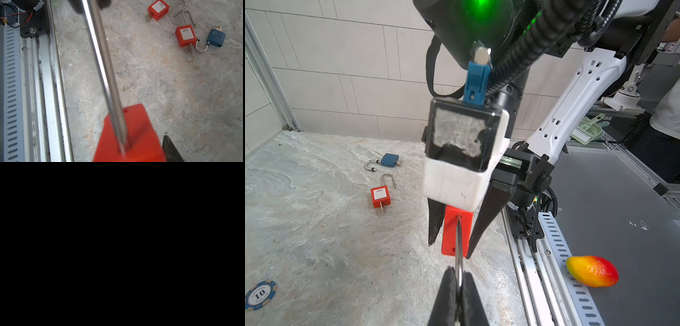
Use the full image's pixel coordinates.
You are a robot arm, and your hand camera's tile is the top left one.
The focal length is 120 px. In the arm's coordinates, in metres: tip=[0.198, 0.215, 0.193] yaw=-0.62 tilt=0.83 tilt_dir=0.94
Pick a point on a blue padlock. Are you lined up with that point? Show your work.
Blue padlock: at (215, 37)
Spot straight below the gripper: (134, 130)
Gap right in the image ≈ 0.205 m
Gap up in the image ≈ 0.203 m
Image right, in the arm's axes = (cos(yaw), sin(yaw)) = (cos(-0.62), sin(-0.62)) = (0.814, -0.581)
Image up, in the arm's axes = (-sin(yaw), cos(yaw)) = (0.581, 0.814)
Move = gap right × image right + gap up × image up = 0.205 × (0.814, -0.581) + 0.203 × (0.581, 0.814) = (0.285, 0.046) m
New position = tip + move = (0.198, 0.215) + (0.285, 0.046) = (0.483, 0.261) m
Distance to move = √(0.285² + 0.046²) = 0.289 m
Lined up (within 0.02 m)? 0.289 ≥ 0.02, so no
